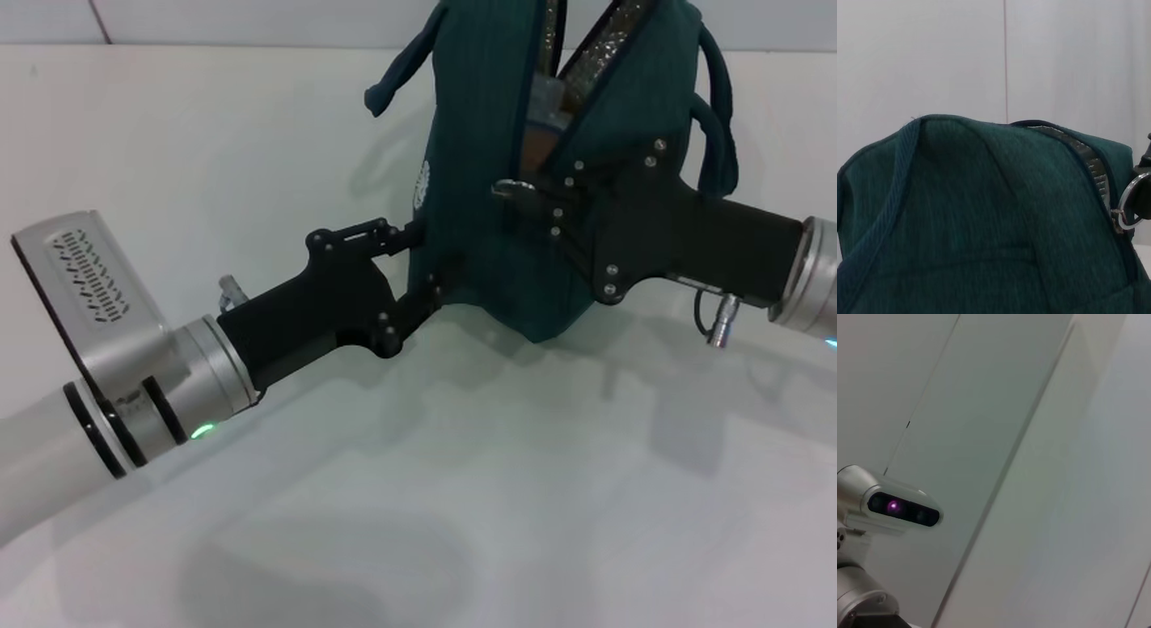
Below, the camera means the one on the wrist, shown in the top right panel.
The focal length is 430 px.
Input: How far is the spot at pixel (980, 9) from me, looking through this camera? In cm, please. Number only.
Output: 64.0
Input: What's the depth of the spot at pixel (991, 30) in this frame? In cm, please. Number only.
Output: 66.0
Input: Please tell me the depth of the spot at pixel (1054, 0) as seen from the camera. In cm, please. Number only.
Output: 83.1
Input: How much is the distance from the spot at pixel (1054, 0) to the spot at pixel (934, 34)? In cm, please. Number only.
Output: 36.3
Input: Is the spot at pixel (1036, 66) nearer to the point the photo was taken from than the spot at pixel (934, 34)? (yes/no)
Output: no
Input: How far is the spot at pixel (1109, 128) from me, looking through this camera? In cm, please. Number only.
Output: 107.0
Input: What's the range from the camera to the spot at pixel (932, 20)? In cm, please. Number only.
Output: 55.5
Input: Please compute the straight-line distance between the spot at pixel (932, 20) and the spot at pixel (991, 30). In cm, please. Number only.
Output: 13.0
